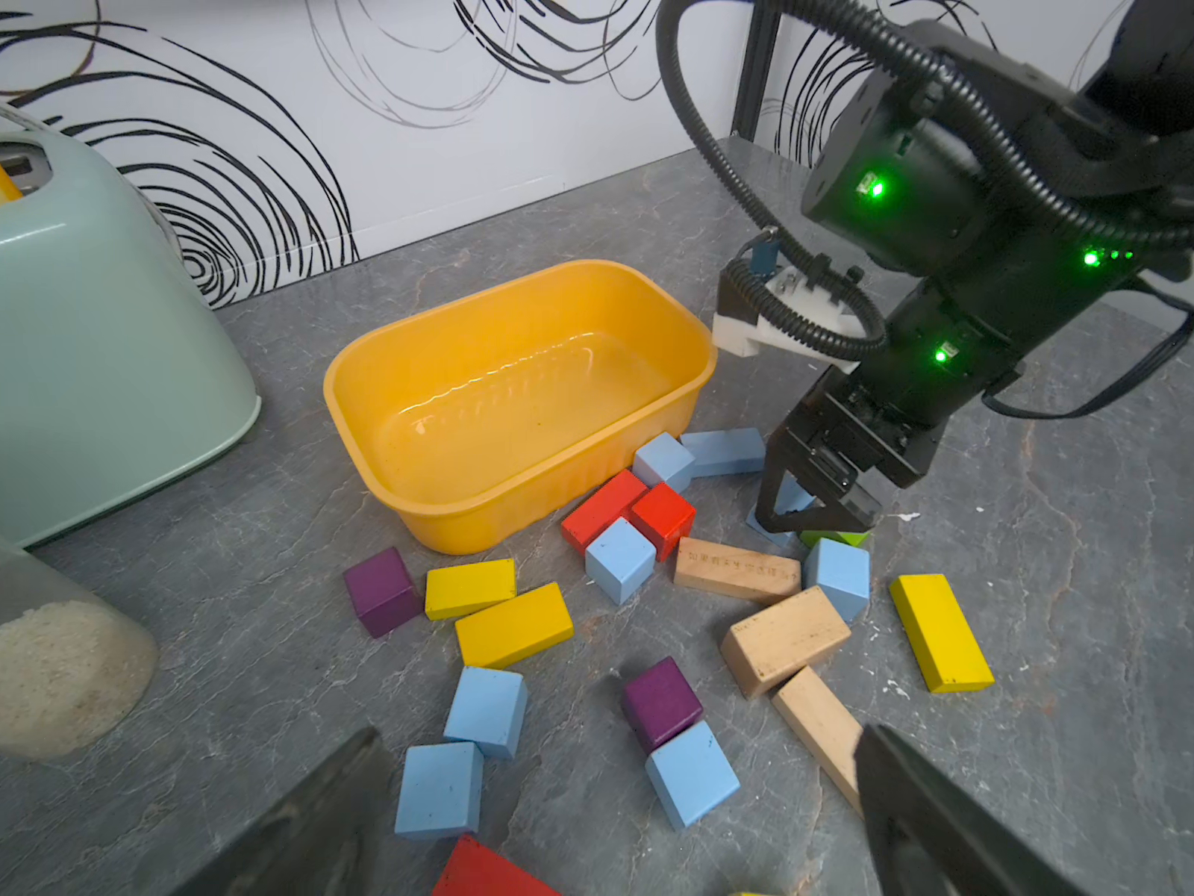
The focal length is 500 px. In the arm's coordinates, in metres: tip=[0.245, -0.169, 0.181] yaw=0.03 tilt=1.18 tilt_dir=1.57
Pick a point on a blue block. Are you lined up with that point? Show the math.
Blue block: pixel (692, 776)
Going straight down, the gripper lands at: (593, 837)
Error right in the image: about 0.043 m
Error up in the image: about 0.019 m
Image right, in the arm's axes = (cos(yaw), sin(yaw)) = (cos(0.03), sin(0.03)) = (1.000, 0.030)
Image up, in the arm's axes = (-sin(yaw), cos(yaw)) = (-0.030, 1.000)
Move = error right * image right + error up * image up = 0.043 * (1.000, 0.030) + 0.019 * (-0.030, 1.000) = (0.042, 0.020) m
Target = tip + move = (0.245, -0.169) + (0.042, 0.020) = (0.287, -0.149) m
Distance to move = sqrt(0.042^2 + 0.020^2) = 0.047 m
Lined up (within 0.02 m)? 0.047 >= 0.02, so no
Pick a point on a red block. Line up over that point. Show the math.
Red block: pixel (603, 508)
Going straight down, the gripper lands at: (593, 837)
Error right in the image: about 0.001 m
Error up in the image: about 0.161 m
Image right, in the arm's axes = (cos(yaw), sin(yaw)) = (cos(0.03), sin(0.03)) = (1.000, 0.030)
Image up, in the arm's axes = (-sin(yaw), cos(yaw)) = (-0.030, 1.000)
Move = error right * image right + error up * image up = 0.001 * (1.000, 0.030) + 0.161 * (-0.030, 1.000) = (-0.004, 0.161) m
Target = tip + move = (0.245, -0.169) + (-0.004, 0.161) = (0.241, -0.008) m
Distance to move = sqrt((-0.004)^2 + 0.161^2) = 0.161 m
Lined up before the move (within 0.02 m)? 0.161 >= 0.02, so no
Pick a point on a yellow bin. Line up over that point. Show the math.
Yellow bin: pixel (498, 402)
Going straight down, the gripper lands at: (593, 837)
Error right in the image: about -0.083 m
Error up in the image: about 0.260 m
Image right, in the arm's axes = (cos(yaw), sin(yaw)) = (cos(0.03), sin(0.03)) = (1.000, 0.030)
Image up, in the arm's axes = (-sin(yaw), cos(yaw)) = (-0.030, 1.000)
Move = error right * image right + error up * image up = -0.083 * (1.000, 0.030) + 0.260 * (-0.030, 1.000) = (-0.091, 0.258) m
Target = tip + move = (0.245, -0.169) + (-0.091, 0.258) = (0.154, 0.089) m
Distance to move = sqrt((-0.091)^2 + 0.258^2) = 0.274 m
Lined up before the move (within 0.02 m)? 0.274 >= 0.02, so no
